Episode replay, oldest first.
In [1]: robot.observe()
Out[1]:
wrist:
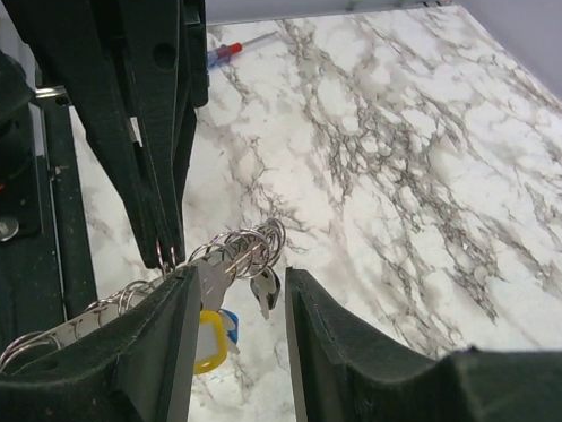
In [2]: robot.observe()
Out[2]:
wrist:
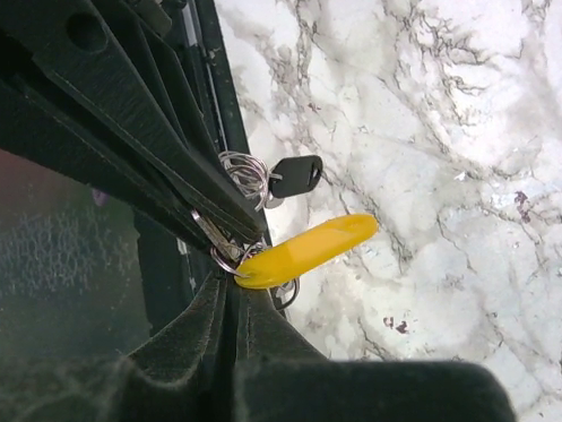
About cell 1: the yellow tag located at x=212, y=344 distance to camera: 19.2 centimeters
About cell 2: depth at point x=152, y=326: 45.4 centimeters
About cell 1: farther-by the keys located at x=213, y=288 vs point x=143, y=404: 10.7 centimeters
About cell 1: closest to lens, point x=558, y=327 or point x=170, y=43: point x=170, y=43
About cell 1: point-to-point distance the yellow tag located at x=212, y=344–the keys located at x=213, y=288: 2.7 centimeters
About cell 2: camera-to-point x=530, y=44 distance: 37.4 centimeters
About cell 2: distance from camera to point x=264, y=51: 48.1 centimeters
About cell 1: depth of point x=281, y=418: 37.6 centimeters
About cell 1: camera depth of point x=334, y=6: 82.4 centimeters
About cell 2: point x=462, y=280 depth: 35.1 centimeters
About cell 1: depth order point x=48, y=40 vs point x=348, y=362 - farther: point x=48, y=40
